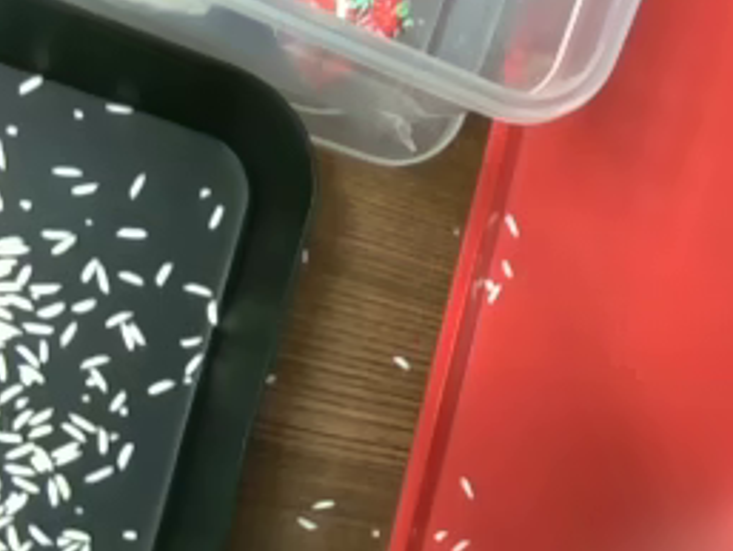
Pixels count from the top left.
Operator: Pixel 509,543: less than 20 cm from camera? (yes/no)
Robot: no
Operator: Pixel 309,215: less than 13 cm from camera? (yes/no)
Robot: no
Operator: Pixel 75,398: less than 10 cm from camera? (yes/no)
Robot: no
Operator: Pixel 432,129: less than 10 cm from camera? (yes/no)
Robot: no
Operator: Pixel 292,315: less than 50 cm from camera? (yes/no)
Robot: yes
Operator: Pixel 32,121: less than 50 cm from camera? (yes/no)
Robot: yes
